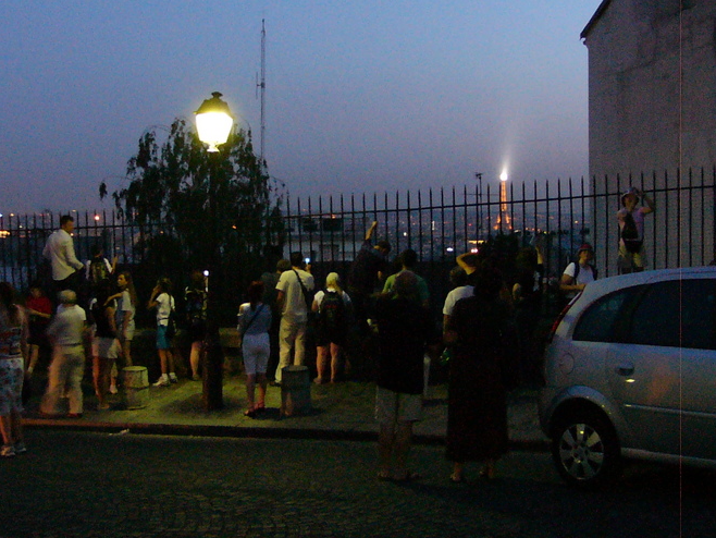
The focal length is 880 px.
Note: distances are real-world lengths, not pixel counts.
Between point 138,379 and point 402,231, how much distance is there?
163 inches

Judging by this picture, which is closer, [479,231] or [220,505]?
[220,505]

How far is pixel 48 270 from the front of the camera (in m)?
15.7

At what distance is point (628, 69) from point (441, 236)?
998cm

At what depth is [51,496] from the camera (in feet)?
23.0

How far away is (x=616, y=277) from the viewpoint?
6.90m

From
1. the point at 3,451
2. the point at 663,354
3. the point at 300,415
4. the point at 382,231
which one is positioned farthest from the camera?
the point at 382,231

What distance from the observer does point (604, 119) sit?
67.1ft

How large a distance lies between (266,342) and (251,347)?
18cm

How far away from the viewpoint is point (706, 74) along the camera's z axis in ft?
54.9

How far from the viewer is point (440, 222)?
12.4 m

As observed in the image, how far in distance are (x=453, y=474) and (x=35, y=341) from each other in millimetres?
7817

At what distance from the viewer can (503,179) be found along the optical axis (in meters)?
12.2

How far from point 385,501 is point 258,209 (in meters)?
12.3

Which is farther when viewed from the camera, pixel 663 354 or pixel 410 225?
pixel 410 225

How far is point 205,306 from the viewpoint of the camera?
12408mm

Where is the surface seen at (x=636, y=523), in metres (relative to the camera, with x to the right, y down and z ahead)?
(1.84, 1.68, 5.88)

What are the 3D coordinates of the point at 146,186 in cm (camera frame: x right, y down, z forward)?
(-446, -173, 1848)

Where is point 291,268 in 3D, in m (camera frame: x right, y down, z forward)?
(-0.89, -0.01, 11.66)

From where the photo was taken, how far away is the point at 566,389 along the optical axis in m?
6.78

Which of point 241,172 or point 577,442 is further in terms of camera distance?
point 241,172

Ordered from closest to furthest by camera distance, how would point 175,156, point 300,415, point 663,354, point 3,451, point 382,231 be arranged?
1. point 663,354
2. point 3,451
3. point 300,415
4. point 382,231
5. point 175,156

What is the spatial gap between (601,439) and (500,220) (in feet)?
17.9
